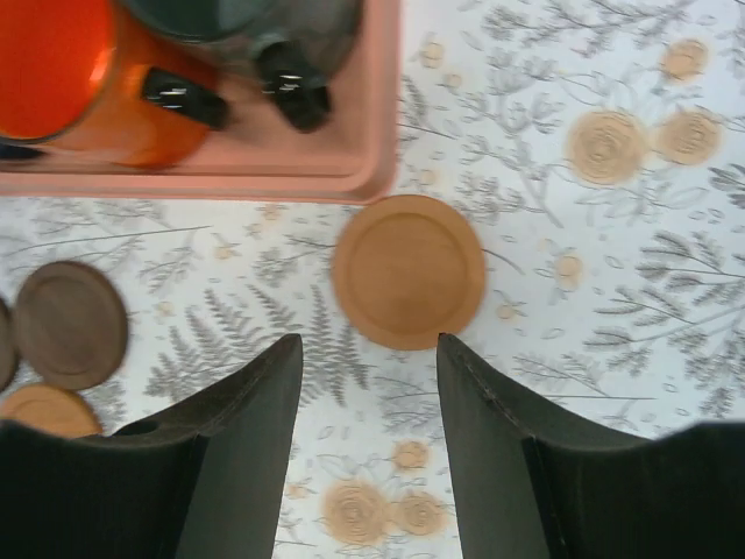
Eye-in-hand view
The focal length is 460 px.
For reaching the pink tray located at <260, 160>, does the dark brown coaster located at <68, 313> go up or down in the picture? Up.
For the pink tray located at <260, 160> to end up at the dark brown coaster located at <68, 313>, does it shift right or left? Left.
